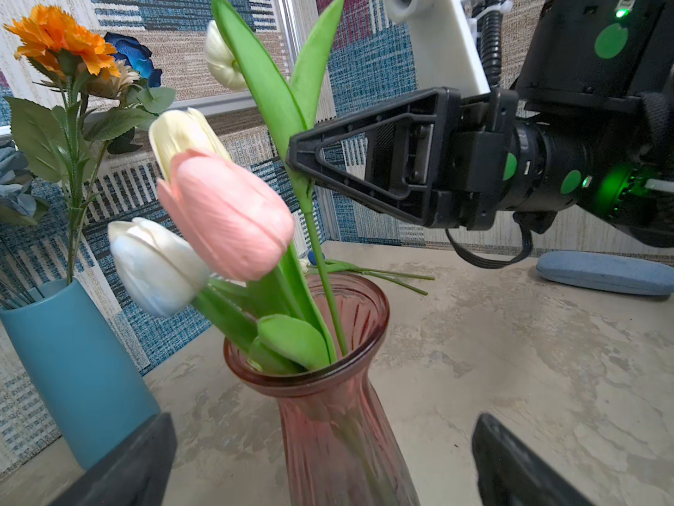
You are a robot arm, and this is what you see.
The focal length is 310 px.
What's the offset between my fingertips and the pink tulip at pixel (233, 219), per axis of my own frame?
[a] 2.6cm to the left; 5.3cm up; 3.1cm forward
[b] 2.6cm to the left; 5.3cm down; 3.1cm forward
[c] 2.6cm to the right; 5.3cm down; 3.1cm forward
[d] 2.6cm to the right; 5.3cm up; 3.1cm forward
a
Report the big green leaf at pixel (307, 76)'s offset above or below the gripper's aim line in the tool frame.
[a] 9.2cm up
[b] 9.2cm down
a
From this vantage point, how far off is the blue vase?
[a] 17.4cm
[b] 4.3cm
[c] 35.0cm
[d] 8.7cm
c
fingers to the white tulip at pixel (163, 272) how far
[a] 8.5cm
[b] 5.6cm
[c] 3.7cm
a
how far ahead along the gripper direction is the big green leaf at pixel (307, 76)
[a] 13.1cm
[b] 6.1cm
[c] 27.9cm
[d] 59.7cm
a
Relative to my fingertips, how far to the side is the big green leaf at pixel (307, 76)?
0.4cm to the left.
